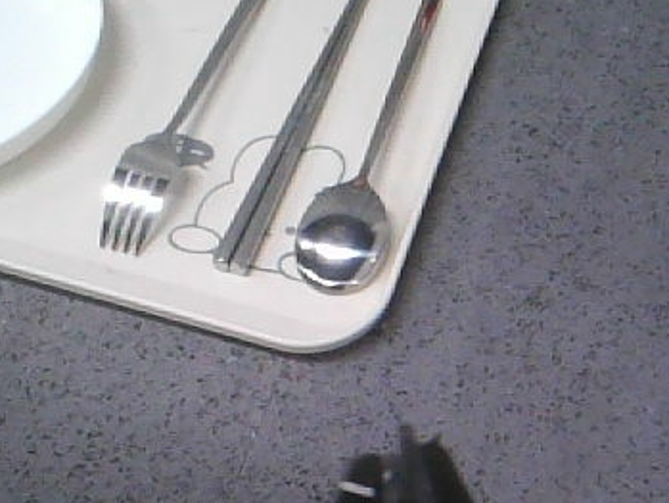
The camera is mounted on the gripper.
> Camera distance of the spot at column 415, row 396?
34.7 cm.
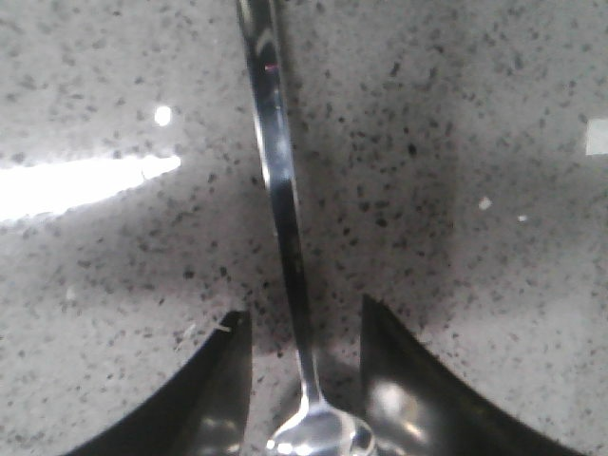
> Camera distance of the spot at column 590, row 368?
15.7 cm.
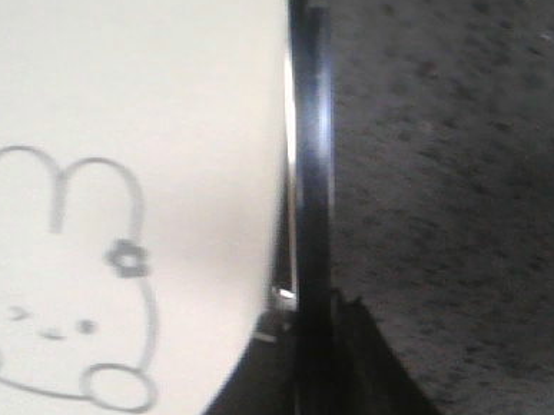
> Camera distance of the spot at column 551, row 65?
18.5 cm.
